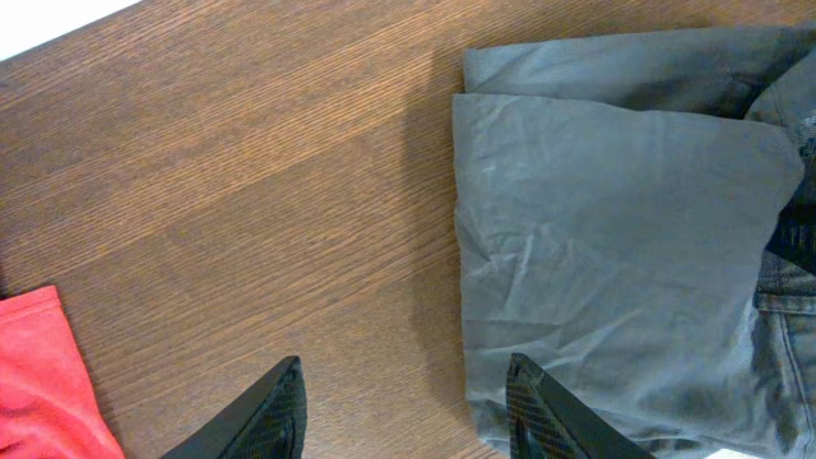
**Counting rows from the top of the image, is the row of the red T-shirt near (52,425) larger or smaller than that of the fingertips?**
Larger.

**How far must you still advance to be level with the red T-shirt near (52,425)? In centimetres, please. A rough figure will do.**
11 centimetres.

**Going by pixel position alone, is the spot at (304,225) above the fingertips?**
Yes.

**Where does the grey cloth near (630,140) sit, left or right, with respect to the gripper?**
Right.

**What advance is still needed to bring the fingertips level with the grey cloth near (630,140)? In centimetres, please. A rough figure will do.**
18 centimetres.

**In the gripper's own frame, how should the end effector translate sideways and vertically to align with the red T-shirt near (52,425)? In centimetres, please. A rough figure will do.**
Left by 23 centimetres, down by 16 centimetres.

